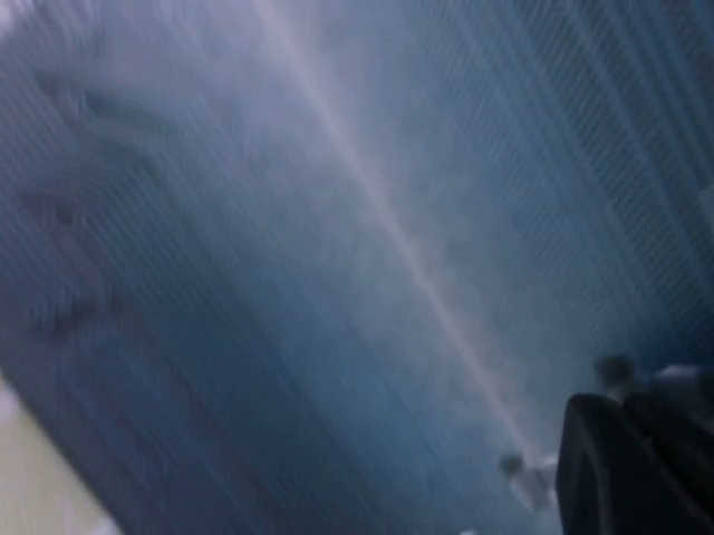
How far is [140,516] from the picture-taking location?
0.209 m

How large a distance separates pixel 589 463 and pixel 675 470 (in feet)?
0.036

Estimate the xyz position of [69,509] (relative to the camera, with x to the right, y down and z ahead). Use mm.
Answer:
(-83, 69, 200)

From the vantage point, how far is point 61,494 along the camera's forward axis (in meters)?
0.200

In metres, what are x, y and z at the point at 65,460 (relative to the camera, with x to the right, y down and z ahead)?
(-0.086, 0.056, 0.204)

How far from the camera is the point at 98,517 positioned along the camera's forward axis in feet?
0.669

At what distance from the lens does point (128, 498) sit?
209mm

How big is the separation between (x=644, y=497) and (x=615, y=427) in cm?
1.9

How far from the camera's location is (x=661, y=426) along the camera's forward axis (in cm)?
9.8

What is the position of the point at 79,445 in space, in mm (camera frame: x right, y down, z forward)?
(-83, 51, 206)

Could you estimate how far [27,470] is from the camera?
0.645 feet

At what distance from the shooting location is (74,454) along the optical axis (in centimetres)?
20.6

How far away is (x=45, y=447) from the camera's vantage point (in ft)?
0.665

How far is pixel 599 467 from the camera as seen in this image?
0.289 feet
